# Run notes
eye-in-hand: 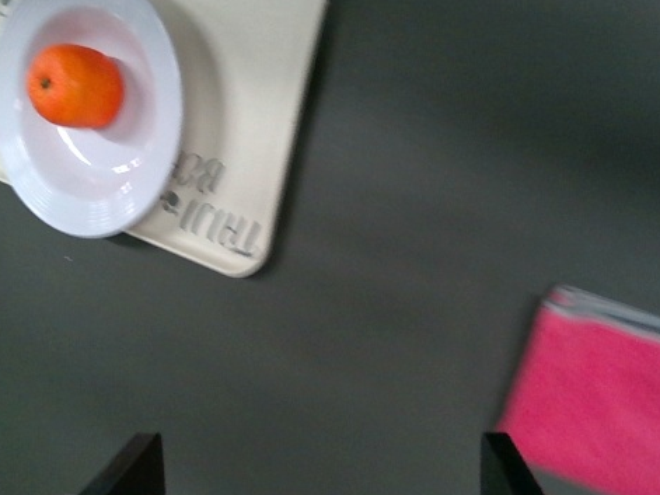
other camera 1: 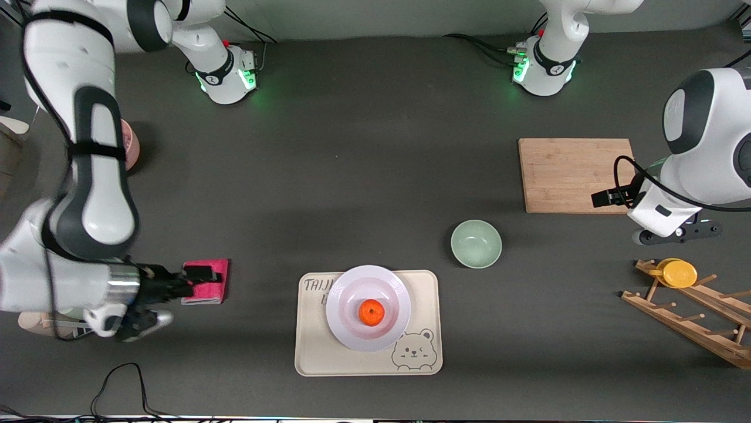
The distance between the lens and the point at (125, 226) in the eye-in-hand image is 464 millimeters.
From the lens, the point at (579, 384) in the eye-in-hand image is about 339 millimeters away.
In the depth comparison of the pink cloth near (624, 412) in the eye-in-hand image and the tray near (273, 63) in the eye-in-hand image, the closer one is the pink cloth.
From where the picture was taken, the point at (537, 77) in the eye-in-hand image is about 346 millimeters away.
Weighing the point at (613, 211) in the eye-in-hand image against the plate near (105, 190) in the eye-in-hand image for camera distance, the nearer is the point at (613, 211) in the eye-in-hand image.
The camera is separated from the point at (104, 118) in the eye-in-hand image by 470 millimeters.
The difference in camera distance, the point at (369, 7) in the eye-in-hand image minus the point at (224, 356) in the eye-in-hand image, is -90 millimeters.
